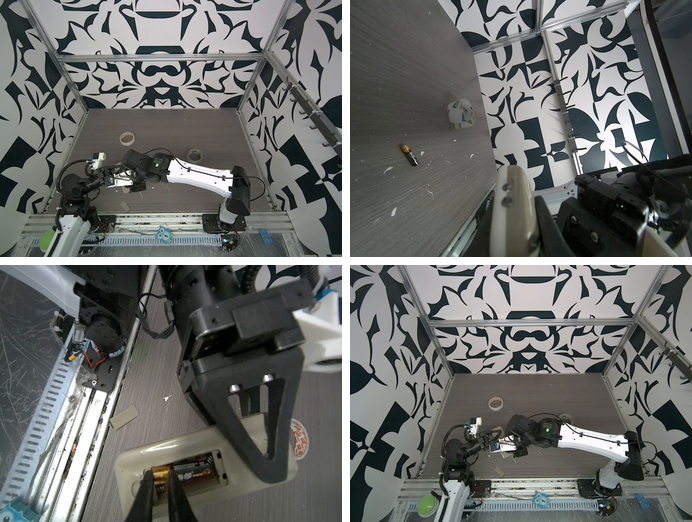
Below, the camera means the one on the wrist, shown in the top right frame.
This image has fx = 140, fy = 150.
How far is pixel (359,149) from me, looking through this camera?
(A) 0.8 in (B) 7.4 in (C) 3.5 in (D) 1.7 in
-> B
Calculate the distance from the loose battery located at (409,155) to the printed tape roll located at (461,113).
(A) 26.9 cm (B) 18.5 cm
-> B
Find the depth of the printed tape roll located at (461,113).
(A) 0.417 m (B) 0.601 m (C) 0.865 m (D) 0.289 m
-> A
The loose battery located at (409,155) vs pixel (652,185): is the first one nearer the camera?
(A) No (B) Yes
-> A
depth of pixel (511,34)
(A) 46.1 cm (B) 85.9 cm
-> B
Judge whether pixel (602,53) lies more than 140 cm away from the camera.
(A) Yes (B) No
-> B
